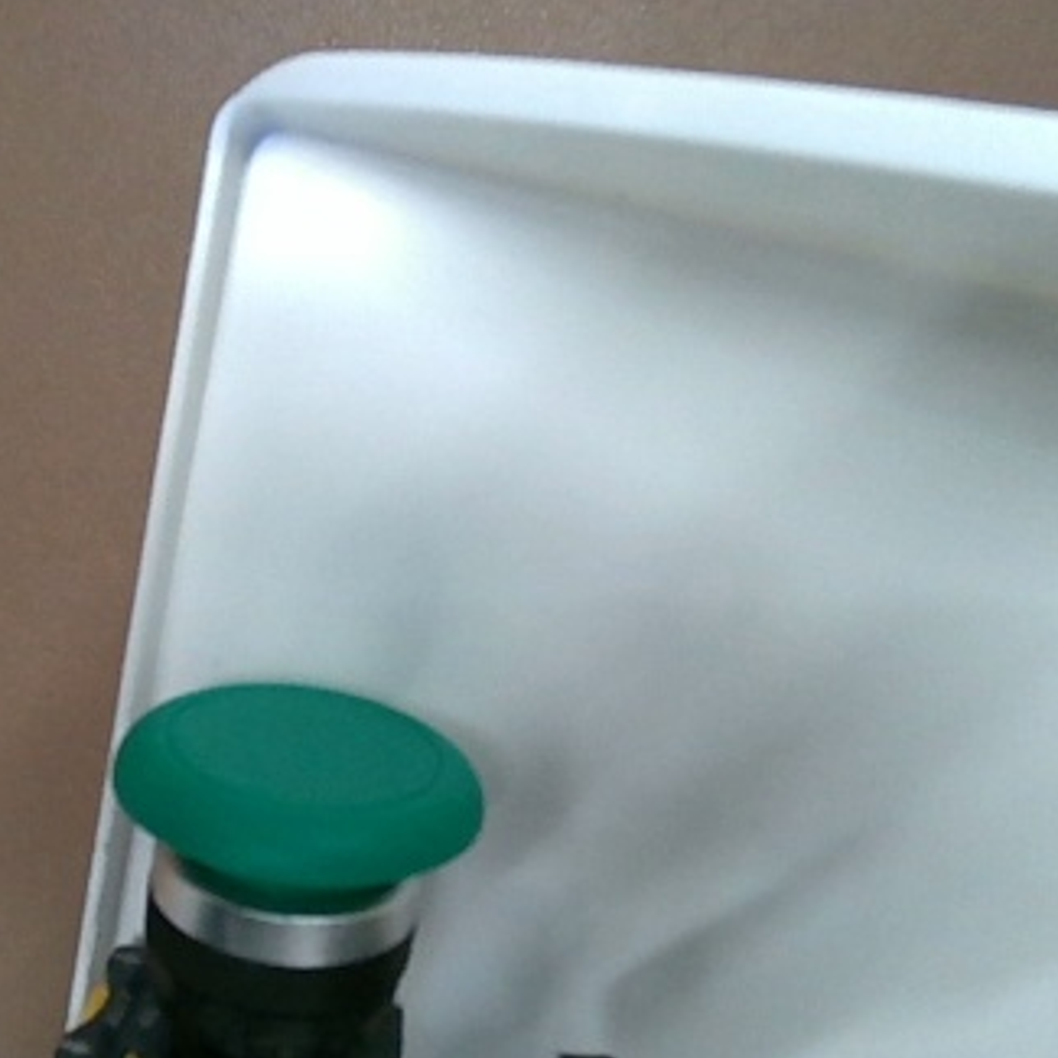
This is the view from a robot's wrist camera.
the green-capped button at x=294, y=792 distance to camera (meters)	0.124
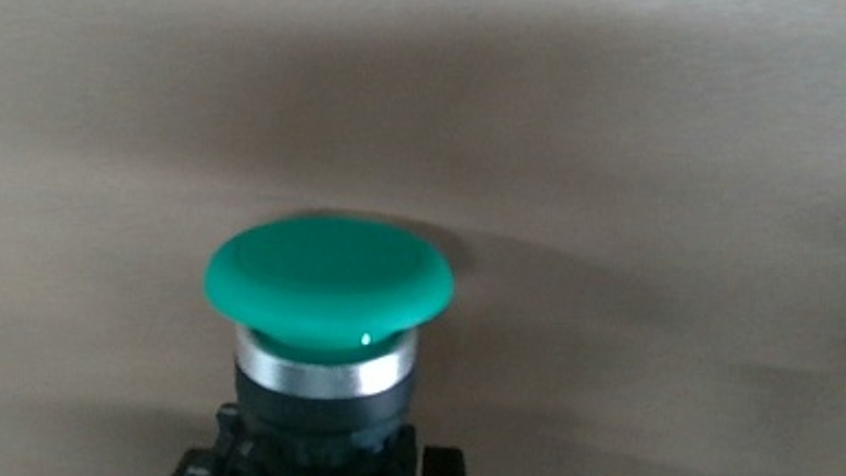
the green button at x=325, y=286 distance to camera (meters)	0.124
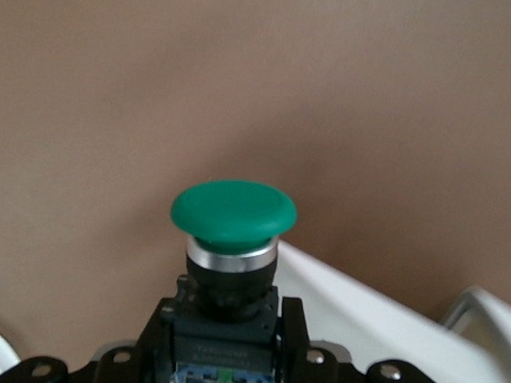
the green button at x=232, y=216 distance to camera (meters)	0.125
